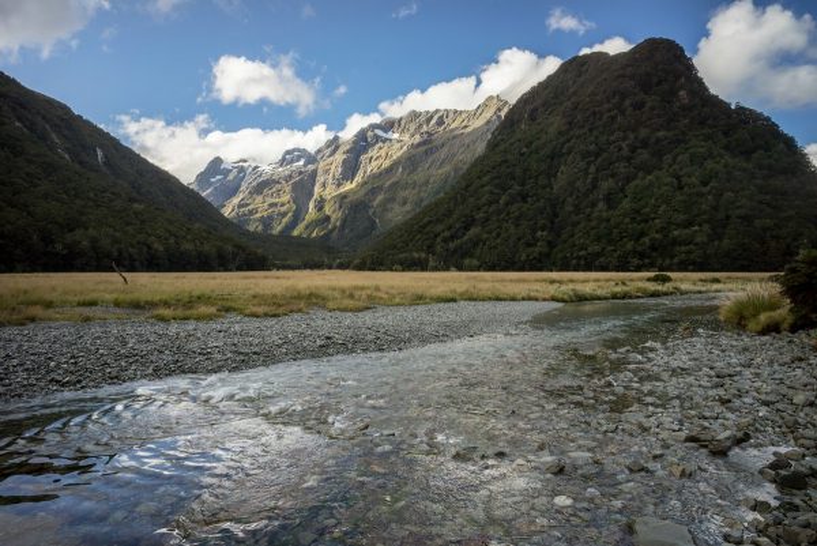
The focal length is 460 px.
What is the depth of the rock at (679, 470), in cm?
608.6
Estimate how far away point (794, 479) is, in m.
5.555
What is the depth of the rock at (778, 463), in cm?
603.5
